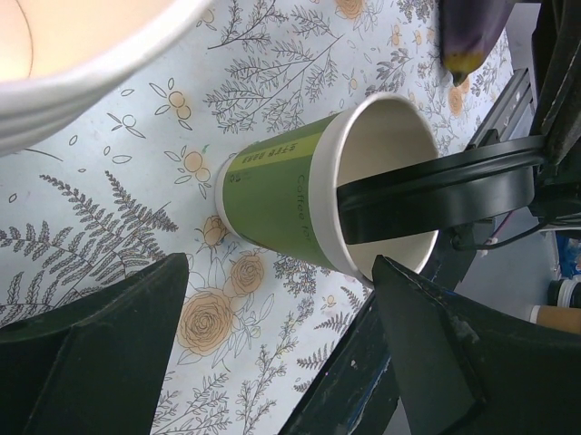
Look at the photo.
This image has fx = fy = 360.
lens-to-surface at (459, 67) distance: 39.7 centimetres
more distant of the surface at (464, 391) / the takeout coffee cup @ (273, 196): the takeout coffee cup @ (273, 196)
the surface at (244, 396) depth (from camera): 24.3 centimetres
distance camera to the surface at (516, 194): 12.0 centimetres
camera-to-surface at (326, 186) distance: 13.3 centimetres
